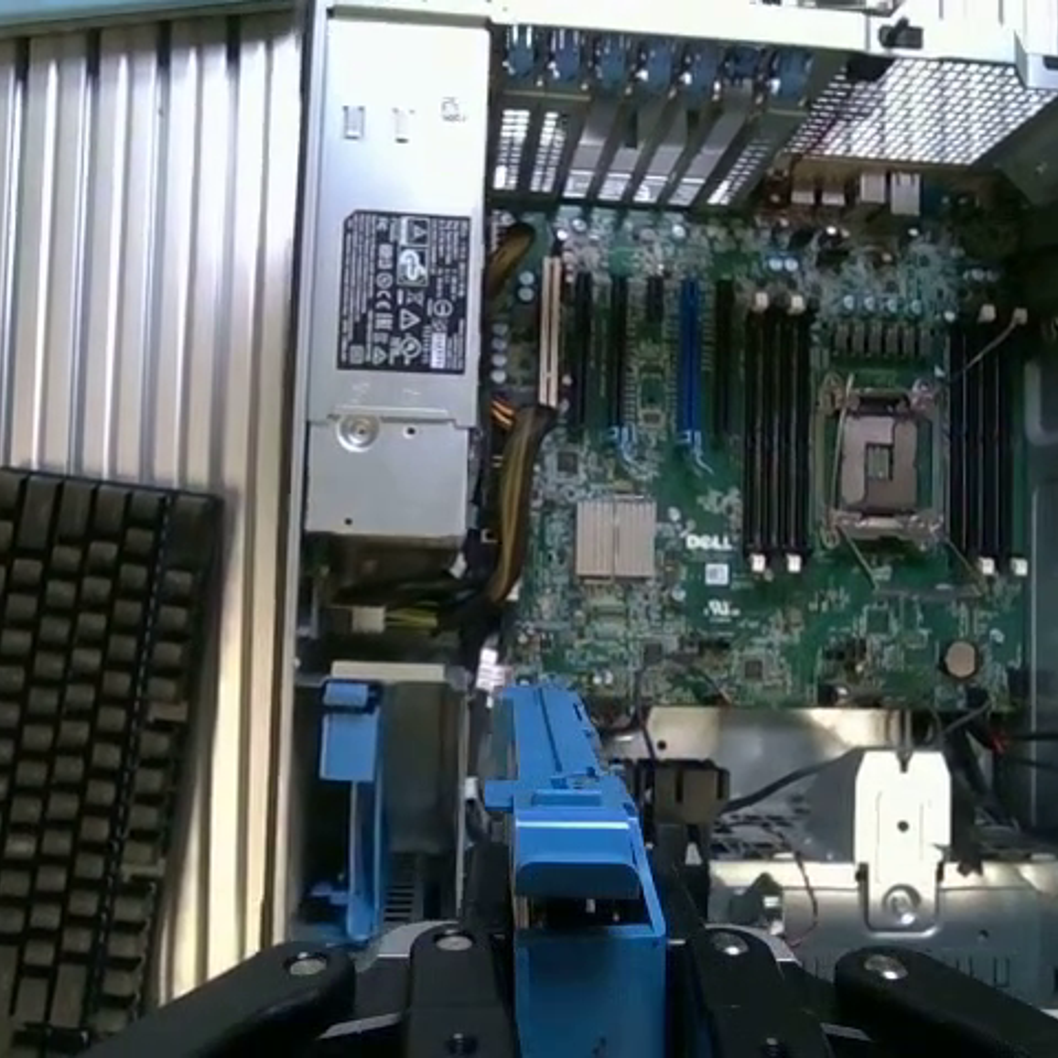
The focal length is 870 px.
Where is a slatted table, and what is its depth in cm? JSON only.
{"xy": [87, 265], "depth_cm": 50.5}
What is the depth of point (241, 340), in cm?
50.7
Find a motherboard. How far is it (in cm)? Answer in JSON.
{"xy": [768, 463], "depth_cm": 49.9}
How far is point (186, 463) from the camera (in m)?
0.501
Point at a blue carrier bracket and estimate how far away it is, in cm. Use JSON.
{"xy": [569, 862], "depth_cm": 10.6}
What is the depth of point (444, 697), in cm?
35.8
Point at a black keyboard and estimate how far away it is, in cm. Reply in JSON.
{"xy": [51, 752], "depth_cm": 46.1}
